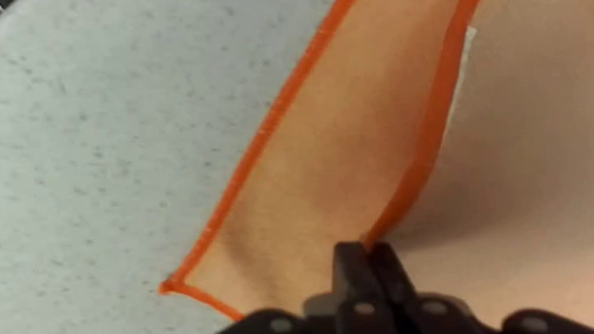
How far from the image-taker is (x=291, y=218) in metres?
0.257

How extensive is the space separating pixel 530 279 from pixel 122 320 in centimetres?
18.8

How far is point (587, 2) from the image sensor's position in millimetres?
249

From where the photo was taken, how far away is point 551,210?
277 millimetres

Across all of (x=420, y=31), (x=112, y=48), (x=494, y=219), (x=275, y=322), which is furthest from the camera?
(x=494, y=219)

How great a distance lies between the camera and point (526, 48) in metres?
0.248

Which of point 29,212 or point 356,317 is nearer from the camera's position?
point 356,317

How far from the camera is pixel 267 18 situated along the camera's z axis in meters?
0.230

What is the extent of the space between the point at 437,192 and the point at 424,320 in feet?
0.444

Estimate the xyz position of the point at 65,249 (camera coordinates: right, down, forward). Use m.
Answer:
(-0.096, 0.034, 0.242)

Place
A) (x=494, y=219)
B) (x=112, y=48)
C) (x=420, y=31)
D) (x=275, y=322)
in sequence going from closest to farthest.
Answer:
(x=275, y=322) → (x=112, y=48) → (x=420, y=31) → (x=494, y=219)

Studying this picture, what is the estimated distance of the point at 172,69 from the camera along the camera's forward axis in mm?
229

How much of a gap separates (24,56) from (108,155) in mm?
47

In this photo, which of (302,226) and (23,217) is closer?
(23,217)

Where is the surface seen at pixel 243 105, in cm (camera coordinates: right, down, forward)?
(-2.2, -2.4, 23.9)

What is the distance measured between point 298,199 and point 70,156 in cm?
9.4

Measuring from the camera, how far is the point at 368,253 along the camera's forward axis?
0.519 feet

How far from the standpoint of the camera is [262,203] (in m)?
0.252

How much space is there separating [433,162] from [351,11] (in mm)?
68

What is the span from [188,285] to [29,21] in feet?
0.404

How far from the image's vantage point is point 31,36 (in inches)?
8.44

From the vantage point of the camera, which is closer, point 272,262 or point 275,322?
point 275,322

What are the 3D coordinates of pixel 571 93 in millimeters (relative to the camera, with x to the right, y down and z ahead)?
(111, -30, 260)
